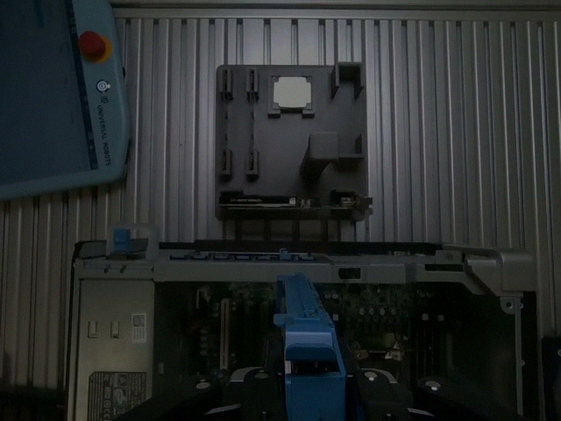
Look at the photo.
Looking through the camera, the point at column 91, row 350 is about 30.1 cm away.
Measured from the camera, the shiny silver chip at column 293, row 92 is 46.2 cm away.
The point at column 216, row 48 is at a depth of 48.7 cm.
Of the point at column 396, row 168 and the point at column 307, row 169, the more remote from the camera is the point at column 396, row 168.
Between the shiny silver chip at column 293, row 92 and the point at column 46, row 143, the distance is 33.2 cm.
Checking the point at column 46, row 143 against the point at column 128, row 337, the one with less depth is the point at column 128, row 337.
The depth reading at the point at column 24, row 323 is 46.0 cm.
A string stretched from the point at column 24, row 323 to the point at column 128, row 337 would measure 26.6 cm.
